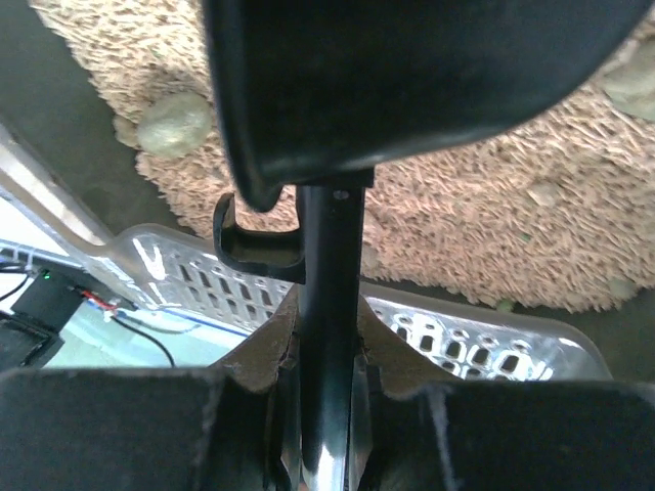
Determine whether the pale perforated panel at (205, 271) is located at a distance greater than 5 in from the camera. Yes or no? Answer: yes
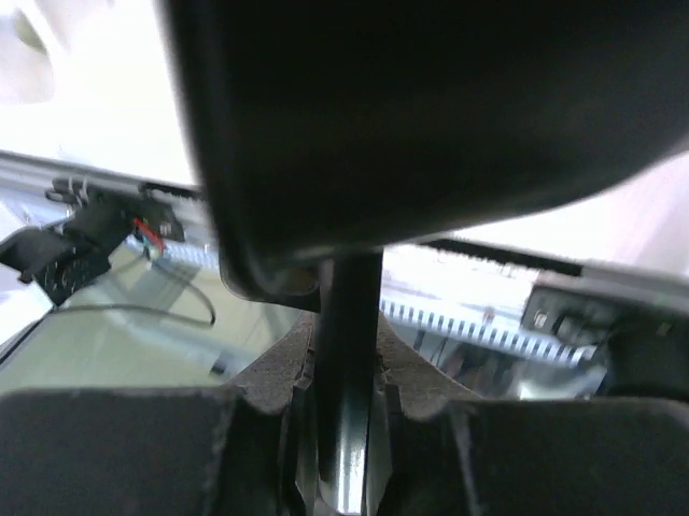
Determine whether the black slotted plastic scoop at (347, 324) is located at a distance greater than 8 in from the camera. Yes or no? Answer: no
